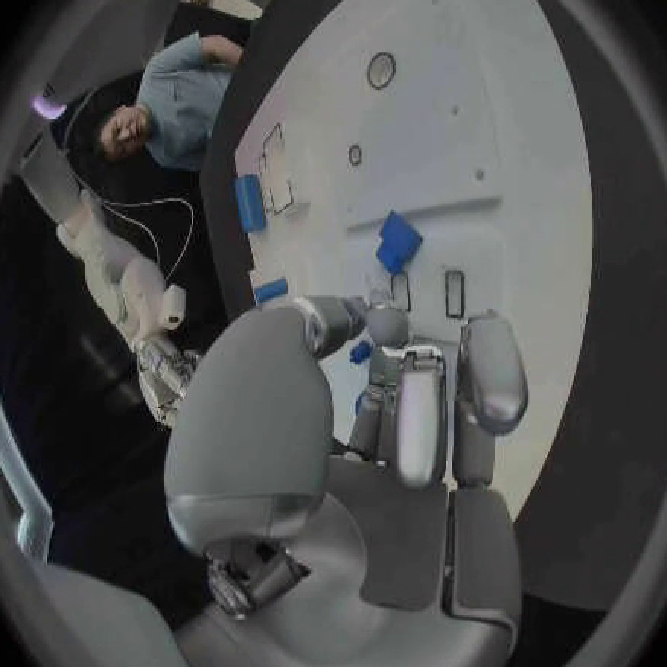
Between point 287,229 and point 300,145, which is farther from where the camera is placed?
point 287,229

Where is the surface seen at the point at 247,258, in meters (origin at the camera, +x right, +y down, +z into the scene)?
(-0.155, -0.109, 0.342)

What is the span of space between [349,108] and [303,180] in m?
0.069

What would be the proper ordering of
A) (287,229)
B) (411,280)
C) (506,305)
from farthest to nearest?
(287,229) > (411,280) > (506,305)

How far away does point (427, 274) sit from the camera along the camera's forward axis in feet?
0.377

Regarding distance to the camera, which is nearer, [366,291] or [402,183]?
[402,183]

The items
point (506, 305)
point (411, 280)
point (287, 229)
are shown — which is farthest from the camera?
point (287, 229)

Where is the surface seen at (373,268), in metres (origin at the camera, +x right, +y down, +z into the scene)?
(0.029, -0.038, 0.145)

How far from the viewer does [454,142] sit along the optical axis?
3.04 inches

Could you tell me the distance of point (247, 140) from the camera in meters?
0.228

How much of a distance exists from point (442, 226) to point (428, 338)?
0.191 ft

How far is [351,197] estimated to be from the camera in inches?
5.43

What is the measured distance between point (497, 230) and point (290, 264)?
20.6 centimetres

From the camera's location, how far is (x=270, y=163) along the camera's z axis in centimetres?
17.9

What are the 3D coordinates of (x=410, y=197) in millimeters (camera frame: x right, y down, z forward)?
(45, -64, 105)

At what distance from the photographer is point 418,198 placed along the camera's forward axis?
102mm

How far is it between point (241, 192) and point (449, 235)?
0.779 ft

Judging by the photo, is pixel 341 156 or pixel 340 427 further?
pixel 340 427

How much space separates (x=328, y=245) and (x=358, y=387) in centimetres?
11.8

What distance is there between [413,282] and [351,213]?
0.062 metres

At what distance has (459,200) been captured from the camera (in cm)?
8.6

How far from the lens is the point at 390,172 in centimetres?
10.9

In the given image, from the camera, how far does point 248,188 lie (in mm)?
221
